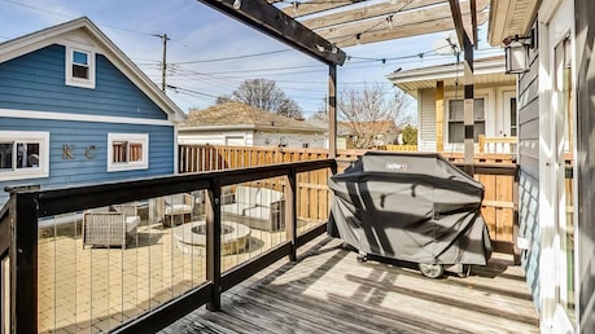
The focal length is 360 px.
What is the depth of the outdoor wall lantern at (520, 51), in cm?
311.1
